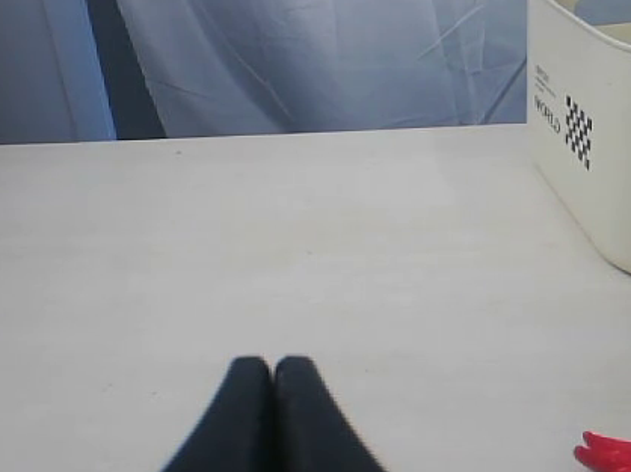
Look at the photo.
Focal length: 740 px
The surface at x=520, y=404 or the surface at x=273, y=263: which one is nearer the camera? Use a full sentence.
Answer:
Looking at the surface at x=520, y=404 and the surface at x=273, y=263, what sits nearer the lens is the surface at x=520, y=404.
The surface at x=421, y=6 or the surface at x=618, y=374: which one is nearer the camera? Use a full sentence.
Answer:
Looking at the surface at x=421, y=6 and the surface at x=618, y=374, what sits nearer the lens is the surface at x=618, y=374.
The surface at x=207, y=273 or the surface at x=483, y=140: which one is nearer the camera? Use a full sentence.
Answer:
Looking at the surface at x=207, y=273 and the surface at x=483, y=140, what sits nearer the lens is the surface at x=207, y=273.
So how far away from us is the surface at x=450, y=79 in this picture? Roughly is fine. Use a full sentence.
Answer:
As far as I can tell, the surface at x=450, y=79 is 0.87 m from the camera.
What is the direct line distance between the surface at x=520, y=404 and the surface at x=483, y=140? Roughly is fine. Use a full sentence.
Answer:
The straight-line distance between the surface at x=520, y=404 and the surface at x=483, y=140 is 0.33 m.
